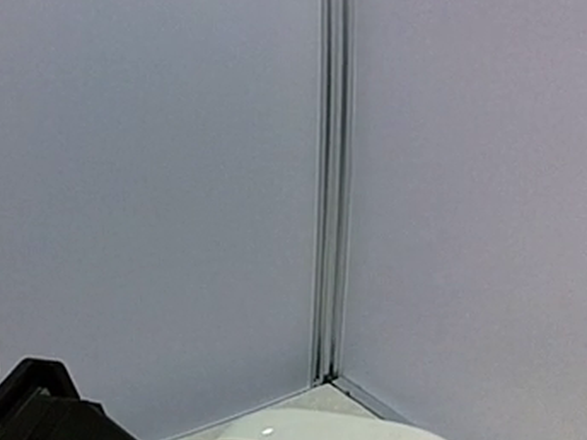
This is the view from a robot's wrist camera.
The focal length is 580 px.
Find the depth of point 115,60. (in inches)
~22.5in
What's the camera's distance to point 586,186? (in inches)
~19.6in
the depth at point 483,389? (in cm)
~63.2cm
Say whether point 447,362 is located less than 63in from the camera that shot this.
yes
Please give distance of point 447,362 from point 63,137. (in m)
~0.506m
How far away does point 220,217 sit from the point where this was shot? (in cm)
~70.1cm
